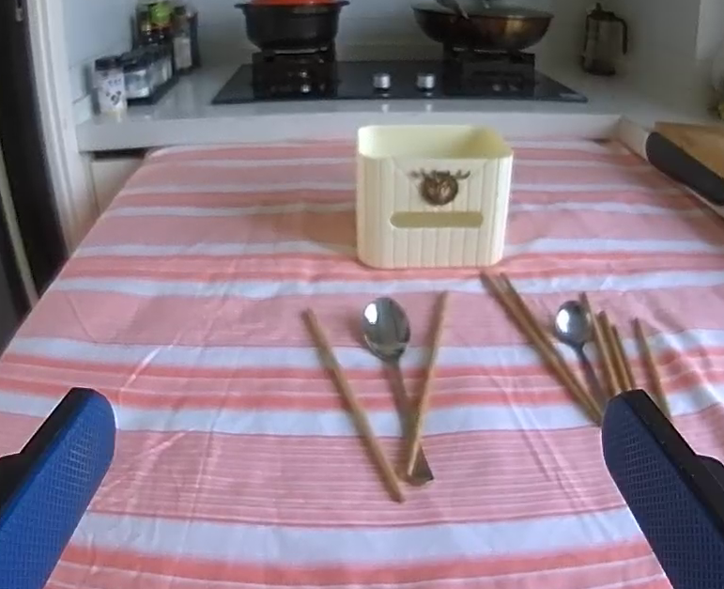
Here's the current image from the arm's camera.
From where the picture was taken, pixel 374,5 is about 138.7 cm away.
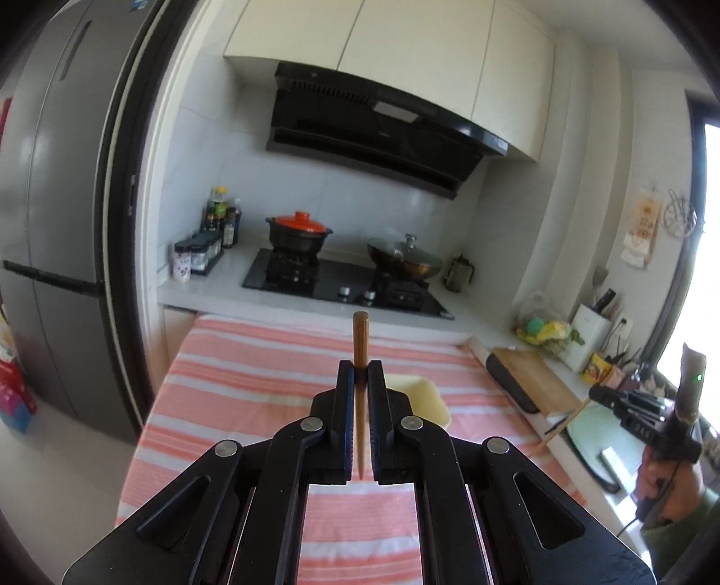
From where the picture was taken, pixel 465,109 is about 77.0 cm away.
